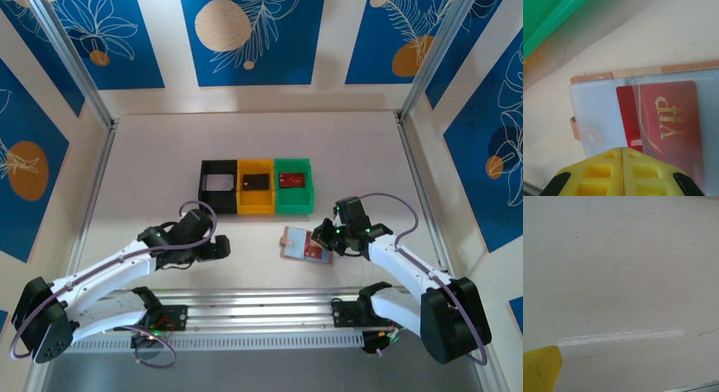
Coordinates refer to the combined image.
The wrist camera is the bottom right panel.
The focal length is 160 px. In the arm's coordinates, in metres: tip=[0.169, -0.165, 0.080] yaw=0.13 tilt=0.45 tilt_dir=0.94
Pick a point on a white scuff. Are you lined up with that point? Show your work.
White scuff: pixel (621, 336)
Spot straight below the gripper: (618, 322)
Offset right in the image ≈ 0.002 m
Offset up in the image ≈ -0.015 m
Image right, in the arm's axes = (cos(yaw), sin(yaw)) = (cos(0.13), sin(0.13)) = (0.992, 0.130)
Image up, in the arm's axes = (-sin(yaw), cos(yaw)) = (-0.130, 0.992)
Move = offset right × image right + offset up × image up = 0.002 × (0.992, 0.130) + (-0.015) × (-0.130, 0.992) = (0.004, -0.015) m
Target = tip + move = (0.169, -0.165) + (0.004, -0.015) = (0.173, -0.180) m
Length of the move = √(0.004² + (-0.015)²) = 0.016 m
Lined up (within 0.02 m)? 0.016 < 0.02, so yes
